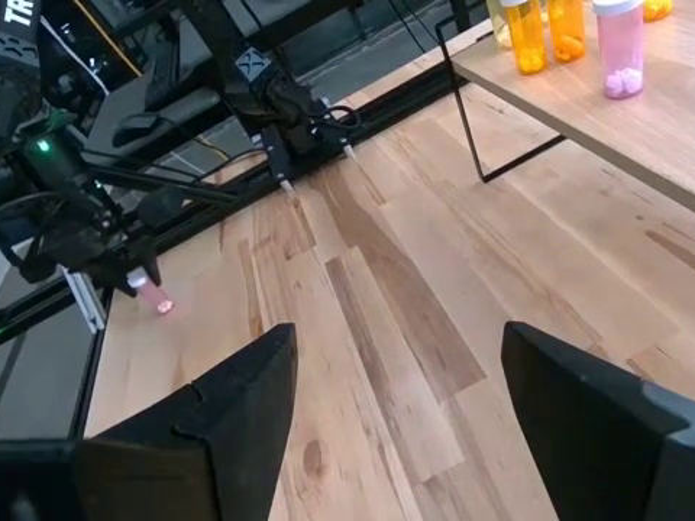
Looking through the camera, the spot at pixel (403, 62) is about 303.1 cm away.
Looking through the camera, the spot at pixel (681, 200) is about 22.7 cm away.
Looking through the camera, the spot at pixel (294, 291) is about 53.1 cm away.
